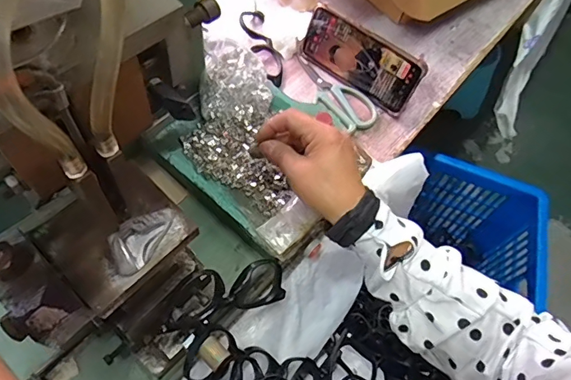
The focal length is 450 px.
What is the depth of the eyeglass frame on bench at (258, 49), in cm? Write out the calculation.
Opposite edges: (246, 11), (280, 87)
Physical span across the line of sight ≈ 11.7 cm
Span in the image = √((280 - 246)² + (87 - 11)²) = 83 px
Depth = focal length × physical span / span in the image = 450 × 11.7 / 83 = 63.4 cm
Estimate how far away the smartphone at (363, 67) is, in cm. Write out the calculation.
Opposite edges: (308, 25), (413, 93)
Physical span across the line of sight ≈ 16.3 cm
Span in the image = √((413 - 308)² + (93 - 25)²) = 125 px
Depth = focal length × physical span / span in the image = 450 × 16.3 / 125 = 58.7 cm
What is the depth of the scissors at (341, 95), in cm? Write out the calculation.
Opposite edges: (297, 56), (371, 127)
Physical span across the line of sight ≈ 13.7 cm
Span in the image = √((371 - 297)² + (127 - 56)²) = 103 px
Depth = focal length × physical span / span in the image = 450 × 13.7 / 103 = 59.9 cm
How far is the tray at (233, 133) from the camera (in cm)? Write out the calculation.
Opposite edges: (173, 119), (306, 242)
Physical span across the line of sight ≈ 18.6 cm
Span in the image = √((306 - 173)² + (242 - 119)²) = 181 px
Depth = focal length × physical span / span in the image = 450 × 18.6 / 181 = 46.2 cm
